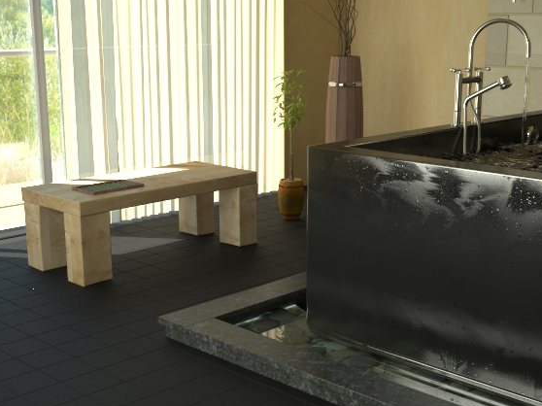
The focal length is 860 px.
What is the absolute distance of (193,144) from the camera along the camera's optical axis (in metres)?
5.51

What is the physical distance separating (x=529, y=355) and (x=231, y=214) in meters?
2.31

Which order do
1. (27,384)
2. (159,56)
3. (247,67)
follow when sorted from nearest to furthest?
(27,384)
(159,56)
(247,67)

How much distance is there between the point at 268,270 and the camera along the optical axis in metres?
4.24

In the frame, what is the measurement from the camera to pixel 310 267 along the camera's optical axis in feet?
10.7

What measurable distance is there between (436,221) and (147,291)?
1.59m

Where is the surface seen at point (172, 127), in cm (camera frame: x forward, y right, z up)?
(538, -61, 47)

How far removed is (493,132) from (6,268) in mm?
2452

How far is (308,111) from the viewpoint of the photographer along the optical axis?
248 inches

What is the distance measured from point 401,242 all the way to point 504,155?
0.99m

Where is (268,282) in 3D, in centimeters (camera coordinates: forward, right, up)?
(405, -1, -37)

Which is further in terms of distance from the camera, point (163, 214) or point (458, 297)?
point (163, 214)

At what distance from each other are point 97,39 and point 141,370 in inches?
97.7

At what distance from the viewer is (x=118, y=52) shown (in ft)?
16.5

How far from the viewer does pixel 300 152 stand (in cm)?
631

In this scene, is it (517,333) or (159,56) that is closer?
(517,333)

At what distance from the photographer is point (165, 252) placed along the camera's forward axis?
181 inches

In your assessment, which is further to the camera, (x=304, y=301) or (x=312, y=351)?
(x=304, y=301)

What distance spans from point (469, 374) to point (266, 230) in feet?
7.72

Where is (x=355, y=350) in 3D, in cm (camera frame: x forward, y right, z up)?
(318, 31, -55)

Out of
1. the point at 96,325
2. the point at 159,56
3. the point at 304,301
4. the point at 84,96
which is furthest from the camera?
the point at 159,56

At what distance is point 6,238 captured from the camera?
4.90m

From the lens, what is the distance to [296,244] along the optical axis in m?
4.73
